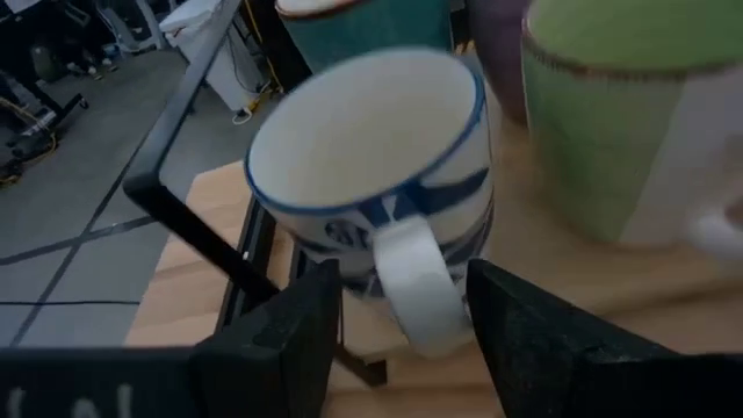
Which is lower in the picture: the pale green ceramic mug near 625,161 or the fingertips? The fingertips.
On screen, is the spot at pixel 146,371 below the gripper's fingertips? Yes.
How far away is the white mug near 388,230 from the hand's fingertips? About 0.7 inches.
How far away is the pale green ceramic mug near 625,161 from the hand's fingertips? About 3.1 inches.
